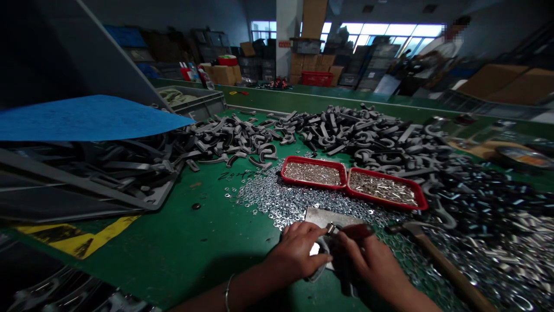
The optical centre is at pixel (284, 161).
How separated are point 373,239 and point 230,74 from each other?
192.6 centimetres

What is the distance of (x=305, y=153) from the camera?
591mm

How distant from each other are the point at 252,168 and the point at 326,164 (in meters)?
0.268

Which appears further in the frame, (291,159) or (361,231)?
(291,159)

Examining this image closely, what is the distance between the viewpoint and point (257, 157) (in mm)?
539

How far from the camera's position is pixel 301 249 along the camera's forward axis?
235 millimetres

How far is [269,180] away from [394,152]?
468 mm

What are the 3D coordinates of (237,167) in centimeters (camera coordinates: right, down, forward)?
(-17.8, 3.0, 50.7)

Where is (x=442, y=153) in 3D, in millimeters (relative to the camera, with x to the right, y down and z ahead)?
(561, -39, 479)

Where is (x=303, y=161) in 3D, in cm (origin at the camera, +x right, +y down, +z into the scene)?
(6.4, 0.0, 46.7)

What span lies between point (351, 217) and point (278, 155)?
0.385m

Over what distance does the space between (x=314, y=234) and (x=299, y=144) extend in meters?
0.484

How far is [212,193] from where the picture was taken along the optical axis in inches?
16.22

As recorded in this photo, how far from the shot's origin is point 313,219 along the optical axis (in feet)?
1.153

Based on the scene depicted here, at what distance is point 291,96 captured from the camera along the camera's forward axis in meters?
1.808

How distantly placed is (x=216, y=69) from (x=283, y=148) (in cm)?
144.8

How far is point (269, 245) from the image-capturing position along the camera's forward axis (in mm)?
313

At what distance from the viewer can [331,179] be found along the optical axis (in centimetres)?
43.2

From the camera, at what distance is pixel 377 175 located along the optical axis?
43.7cm
